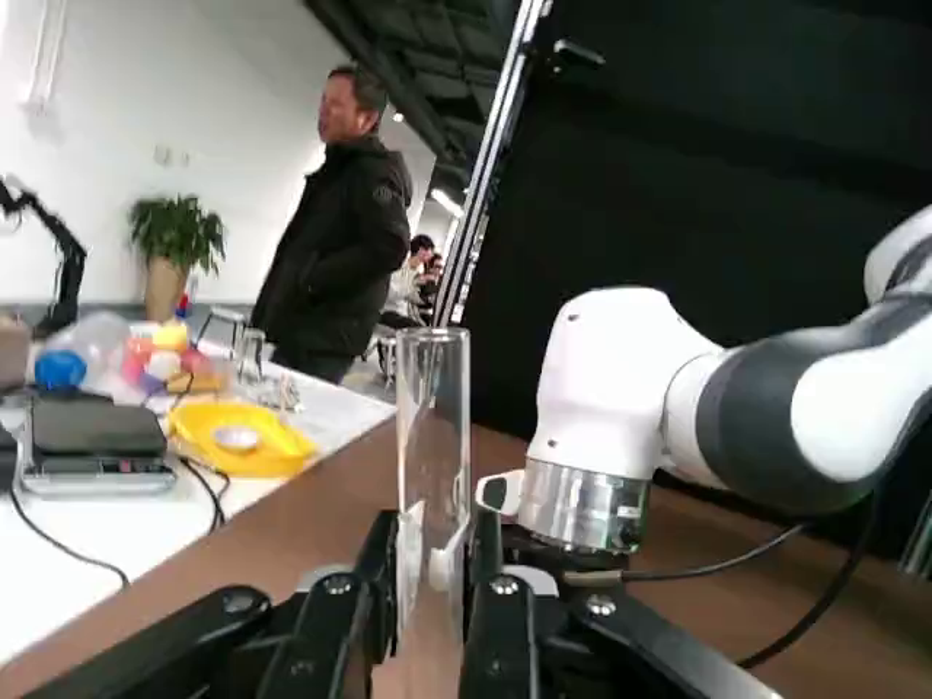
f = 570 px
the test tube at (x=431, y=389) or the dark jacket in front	The test tube
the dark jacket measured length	63 cm
